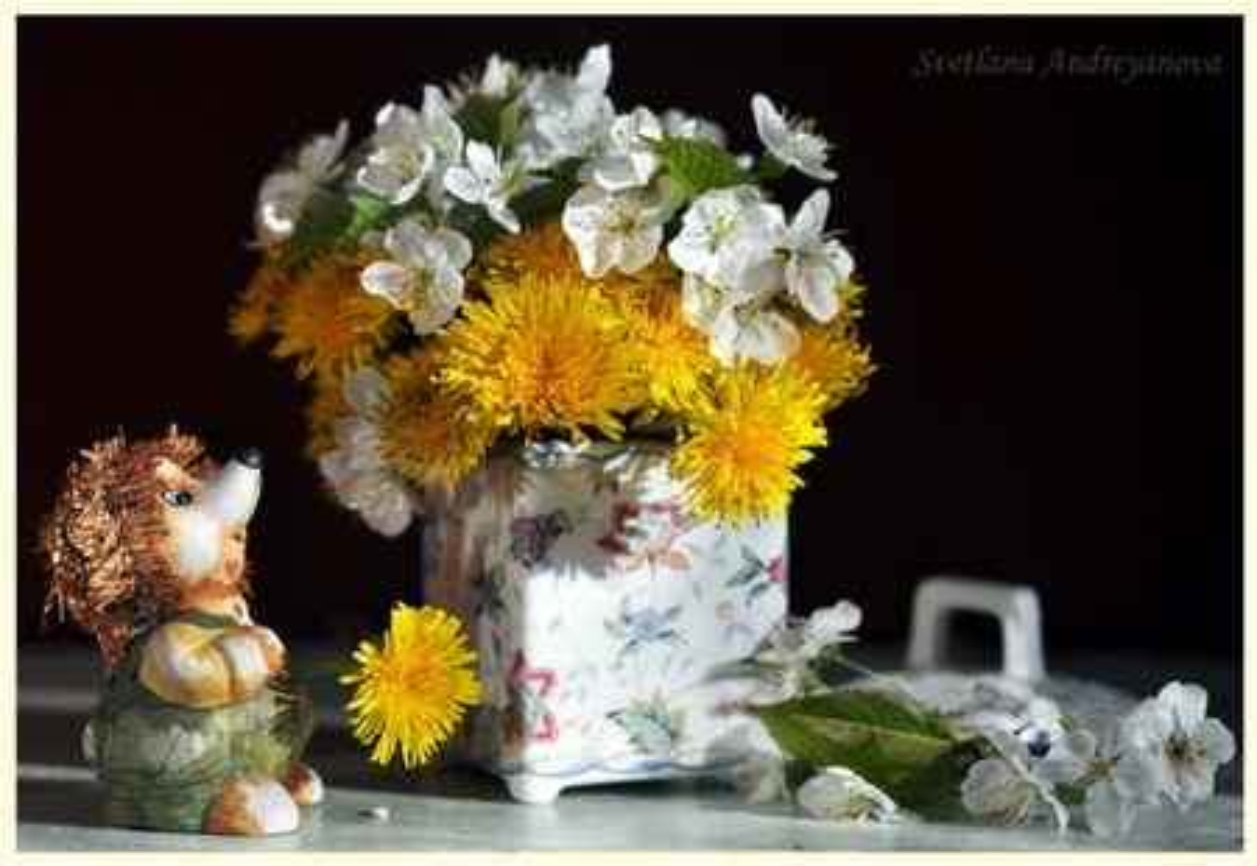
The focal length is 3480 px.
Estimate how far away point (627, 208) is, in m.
0.887
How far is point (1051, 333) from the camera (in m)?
1.274
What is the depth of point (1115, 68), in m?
1.259
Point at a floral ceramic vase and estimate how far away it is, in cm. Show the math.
Pixel: (601, 615)
Endpoints: (487, 462), (716, 772)
Span in pixels = sqrt((716 - 487)**2 + (772 - 462)**2) = 385 px
Physical span ~ 10.2 cm
Depth = focal length * physical span / span in pixels = 3480 * 10.2 / 385 = 92.2 cm
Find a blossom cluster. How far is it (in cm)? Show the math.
Pixel: (557, 291)
Endpoints: (255, 275), (858, 308)
Span in pixels = sqrt((858 - 255)**2 + (308 - 275)**2) = 604 px
Physical span ~ 15.6 cm
Depth = focal length * physical span / span in pixels = 3480 * 15.6 / 604 = 89.9 cm
